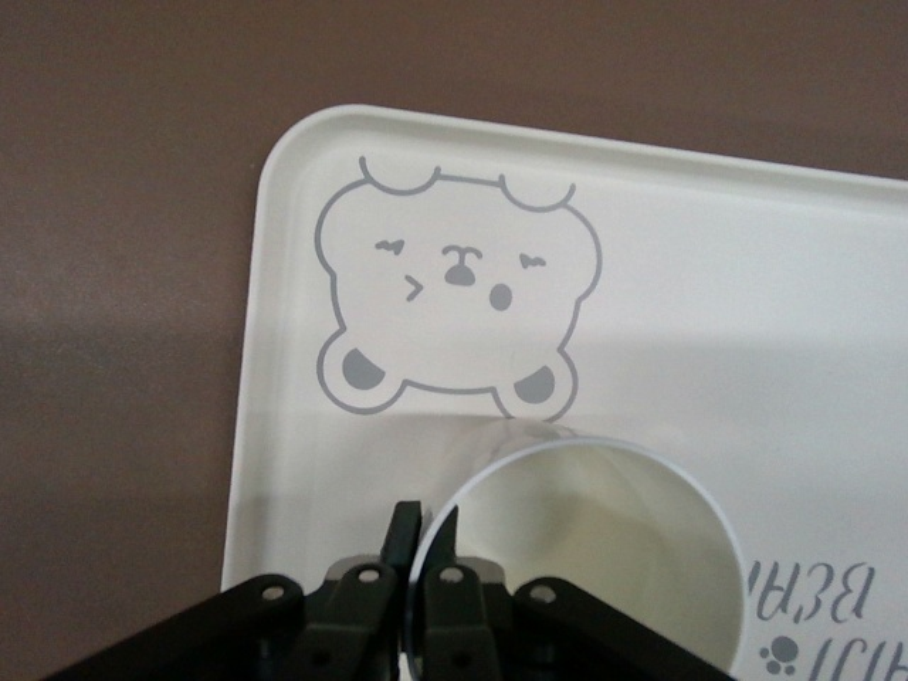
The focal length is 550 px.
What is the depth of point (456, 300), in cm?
19.8
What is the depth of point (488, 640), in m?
0.091
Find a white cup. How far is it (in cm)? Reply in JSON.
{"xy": [590, 511], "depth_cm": 19.3}
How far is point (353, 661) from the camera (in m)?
0.085
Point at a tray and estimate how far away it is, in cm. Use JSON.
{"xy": [701, 308], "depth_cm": 20.9}
